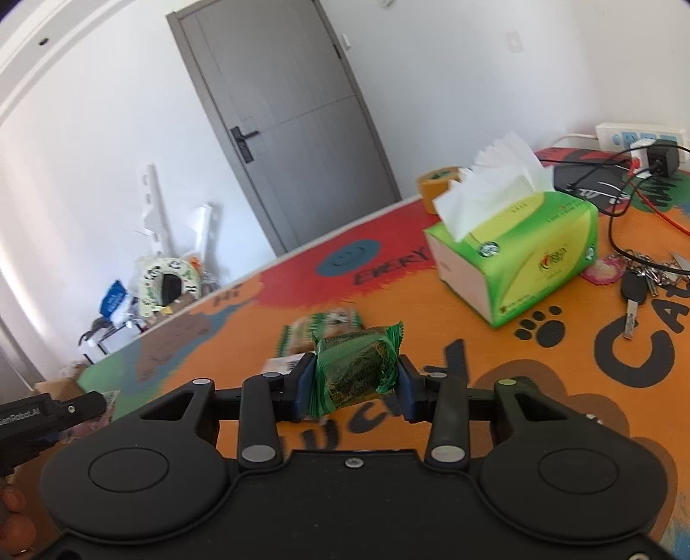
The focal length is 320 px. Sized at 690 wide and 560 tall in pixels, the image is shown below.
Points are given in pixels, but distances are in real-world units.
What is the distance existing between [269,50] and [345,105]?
0.572 m

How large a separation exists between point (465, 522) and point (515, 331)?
0.688 ft

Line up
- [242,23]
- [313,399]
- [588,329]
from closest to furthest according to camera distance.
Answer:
[313,399]
[588,329]
[242,23]

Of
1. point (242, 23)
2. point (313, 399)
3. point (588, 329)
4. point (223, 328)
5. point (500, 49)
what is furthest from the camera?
point (242, 23)

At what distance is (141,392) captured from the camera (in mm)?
347

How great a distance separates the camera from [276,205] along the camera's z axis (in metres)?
1.824

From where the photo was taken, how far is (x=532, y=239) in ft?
0.668

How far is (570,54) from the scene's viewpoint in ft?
1.311

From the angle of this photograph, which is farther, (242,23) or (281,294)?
(242,23)

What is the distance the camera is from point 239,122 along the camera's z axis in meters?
1.577

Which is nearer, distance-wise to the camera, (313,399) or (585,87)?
(313,399)

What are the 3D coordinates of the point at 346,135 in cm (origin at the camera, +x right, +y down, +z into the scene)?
(-4.5, -87.3, 175.9)

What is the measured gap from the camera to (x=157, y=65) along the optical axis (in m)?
1.282

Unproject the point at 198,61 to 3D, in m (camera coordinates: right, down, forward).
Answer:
(-0.893, -1.268, 1.354)

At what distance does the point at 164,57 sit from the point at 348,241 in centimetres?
183.8

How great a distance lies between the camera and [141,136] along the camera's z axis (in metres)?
1.435

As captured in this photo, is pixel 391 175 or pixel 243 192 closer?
pixel 243 192

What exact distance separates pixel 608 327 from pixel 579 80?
0.562 metres

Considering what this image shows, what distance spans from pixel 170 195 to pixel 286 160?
72.1cm

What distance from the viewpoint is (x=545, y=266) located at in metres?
0.213

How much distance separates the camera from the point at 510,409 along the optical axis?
0.072 metres

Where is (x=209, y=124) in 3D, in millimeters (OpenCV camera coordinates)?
(-820, -902, 1536)

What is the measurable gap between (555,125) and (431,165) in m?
0.808
